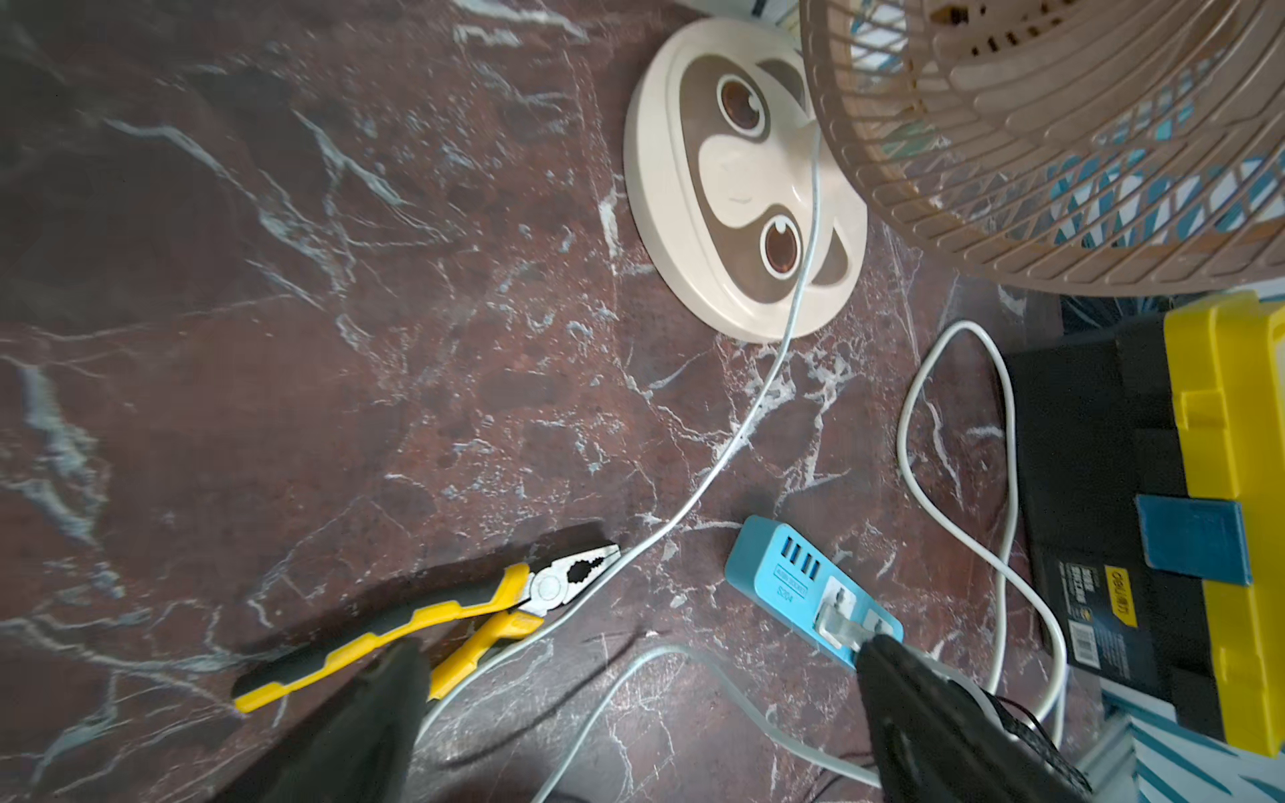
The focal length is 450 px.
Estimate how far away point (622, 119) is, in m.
0.299
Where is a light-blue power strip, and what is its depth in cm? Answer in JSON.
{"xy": [783, 573], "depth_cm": 30.0}
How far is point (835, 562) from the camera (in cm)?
36.6
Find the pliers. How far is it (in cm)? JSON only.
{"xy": [524, 595], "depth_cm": 23.5}
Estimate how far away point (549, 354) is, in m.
0.266
